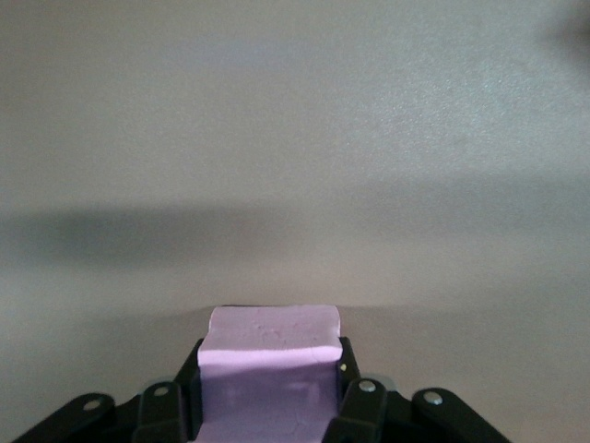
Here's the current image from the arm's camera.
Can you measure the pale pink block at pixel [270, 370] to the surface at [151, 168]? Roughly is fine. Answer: 12 cm
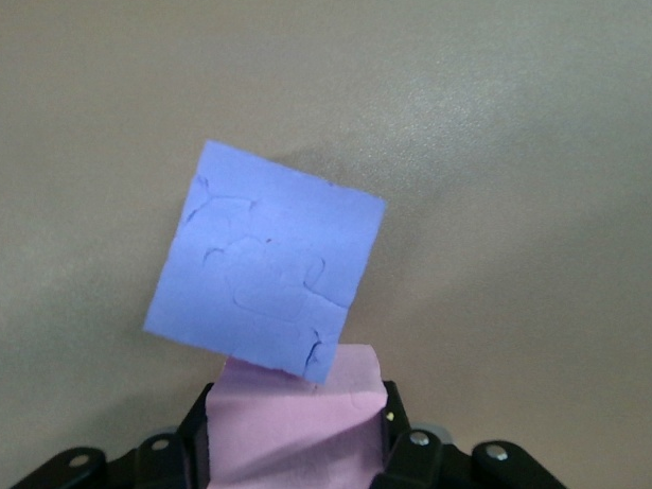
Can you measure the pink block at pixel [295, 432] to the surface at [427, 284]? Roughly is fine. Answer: 9 cm
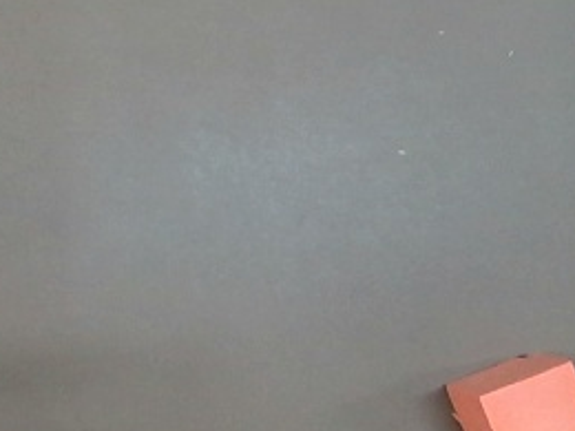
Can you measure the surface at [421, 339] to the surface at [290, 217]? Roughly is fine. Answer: 12 cm
